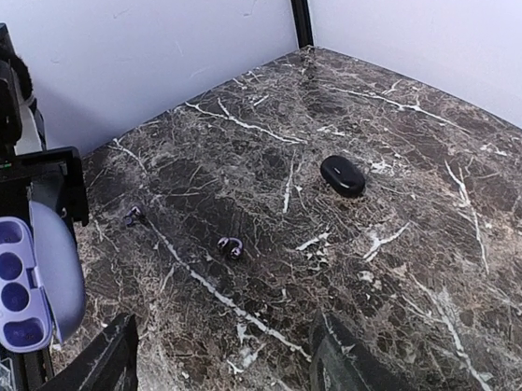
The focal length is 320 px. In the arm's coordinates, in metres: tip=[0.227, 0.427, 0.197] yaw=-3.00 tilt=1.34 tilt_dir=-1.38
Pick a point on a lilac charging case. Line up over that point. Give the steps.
Lilac charging case: at (33, 272)
Where the gripper would land: below the image
Gap right in the image ~ -0.075 m
Gap up in the image ~ 0.018 m
Image right, in the arm's axes = (cos(yaw), sin(yaw)) = (cos(-3.00), sin(-3.00)) = (-0.990, -0.141)
Image up, in the arm's axes = (-sin(yaw), cos(yaw)) = (0.141, -0.990)
Move = gap right * image right + gap up * image up = -0.075 * (-0.990, -0.141) + 0.018 * (0.141, -0.990) = (0.077, -0.007) m
Target = tip + move = (0.227, 0.427) + (0.077, -0.007) = (0.304, 0.420) m
Length of the move = sqrt(0.077**2 + (-0.007)**2) = 0.077 m
Lined up already (within 0.02 m)? 0.077 >= 0.02, so no
